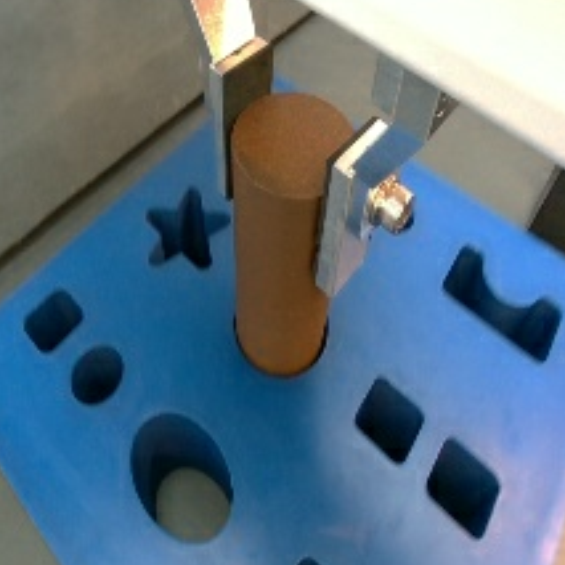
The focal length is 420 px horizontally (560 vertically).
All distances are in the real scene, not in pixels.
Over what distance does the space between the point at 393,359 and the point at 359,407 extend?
0.025 metres

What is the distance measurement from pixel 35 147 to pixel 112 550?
221mm

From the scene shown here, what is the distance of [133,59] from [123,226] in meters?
0.151

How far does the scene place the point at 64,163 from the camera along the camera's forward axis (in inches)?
11.27

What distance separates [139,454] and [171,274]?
0.219 ft

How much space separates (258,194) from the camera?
0.429 feet

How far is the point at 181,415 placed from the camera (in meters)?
0.169

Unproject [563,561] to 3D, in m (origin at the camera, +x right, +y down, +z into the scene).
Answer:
(0.133, 0.099, 0.199)

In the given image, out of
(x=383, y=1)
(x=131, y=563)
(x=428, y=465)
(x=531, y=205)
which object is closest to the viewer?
(x=383, y=1)

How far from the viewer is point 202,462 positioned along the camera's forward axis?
0.640 feet

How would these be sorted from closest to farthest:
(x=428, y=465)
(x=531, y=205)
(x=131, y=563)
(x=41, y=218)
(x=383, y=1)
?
(x=383, y=1)
(x=131, y=563)
(x=428, y=465)
(x=41, y=218)
(x=531, y=205)

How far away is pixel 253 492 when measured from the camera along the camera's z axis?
156 mm

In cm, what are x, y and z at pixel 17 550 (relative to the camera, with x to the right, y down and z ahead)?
(-12.5, 9.5, 18.5)

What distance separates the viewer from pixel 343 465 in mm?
163

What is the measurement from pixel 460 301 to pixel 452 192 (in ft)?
0.152

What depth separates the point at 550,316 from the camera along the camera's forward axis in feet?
0.689

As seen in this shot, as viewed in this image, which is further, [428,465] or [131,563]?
[428,465]

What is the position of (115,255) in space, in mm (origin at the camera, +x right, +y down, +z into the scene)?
(-85, -10, 208)

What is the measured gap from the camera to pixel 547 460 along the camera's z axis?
168 millimetres

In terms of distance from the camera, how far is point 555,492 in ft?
0.532

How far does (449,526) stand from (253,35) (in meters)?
0.150

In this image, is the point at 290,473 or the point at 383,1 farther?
the point at 290,473

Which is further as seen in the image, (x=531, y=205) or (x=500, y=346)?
(x=531, y=205)
